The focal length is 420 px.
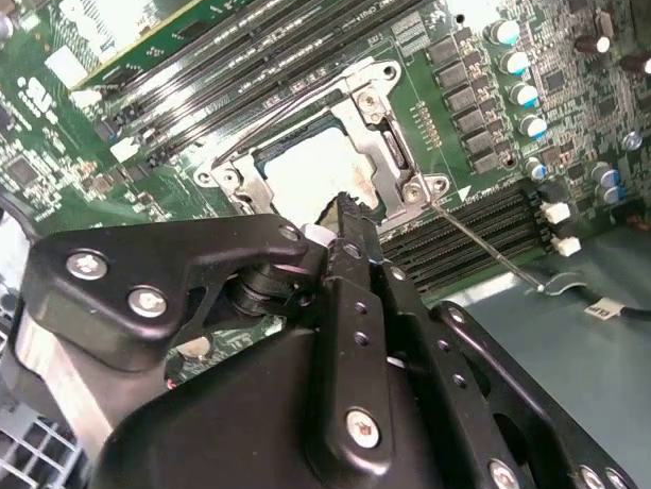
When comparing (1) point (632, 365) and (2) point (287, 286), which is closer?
(2) point (287, 286)

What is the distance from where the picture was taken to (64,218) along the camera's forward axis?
20.7cm

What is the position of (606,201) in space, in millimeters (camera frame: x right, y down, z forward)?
(128, -20, 191)

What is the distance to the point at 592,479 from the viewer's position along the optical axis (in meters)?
0.079

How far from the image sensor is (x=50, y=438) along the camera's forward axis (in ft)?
0.780

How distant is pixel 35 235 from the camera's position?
0.197 m

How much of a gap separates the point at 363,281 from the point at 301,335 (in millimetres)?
31

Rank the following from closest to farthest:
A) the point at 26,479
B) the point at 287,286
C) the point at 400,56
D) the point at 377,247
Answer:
the point at 287,286, the point at 377,247, the point at 400,56, the point at 26,479

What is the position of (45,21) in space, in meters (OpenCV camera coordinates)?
(-0.110, -0.088, 0.162)

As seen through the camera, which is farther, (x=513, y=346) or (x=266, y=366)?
(x=513, y=346)

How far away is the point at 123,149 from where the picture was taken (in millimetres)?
170

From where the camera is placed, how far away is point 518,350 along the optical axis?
0.188 metres

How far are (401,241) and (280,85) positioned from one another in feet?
0.302

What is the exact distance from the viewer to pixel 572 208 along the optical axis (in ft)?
0.656

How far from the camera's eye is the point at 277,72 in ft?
0.559

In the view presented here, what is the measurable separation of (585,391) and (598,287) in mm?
53

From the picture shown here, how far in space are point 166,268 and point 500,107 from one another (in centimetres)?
15.7

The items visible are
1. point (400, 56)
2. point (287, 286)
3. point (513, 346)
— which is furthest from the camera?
point (513, 346)

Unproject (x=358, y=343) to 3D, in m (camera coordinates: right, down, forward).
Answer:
(0.006, 0.019, 0.081)

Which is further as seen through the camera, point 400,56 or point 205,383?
point 400,56

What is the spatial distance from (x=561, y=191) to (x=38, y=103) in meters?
0.227

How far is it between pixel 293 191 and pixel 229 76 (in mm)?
55

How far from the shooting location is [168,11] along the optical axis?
0.528ft
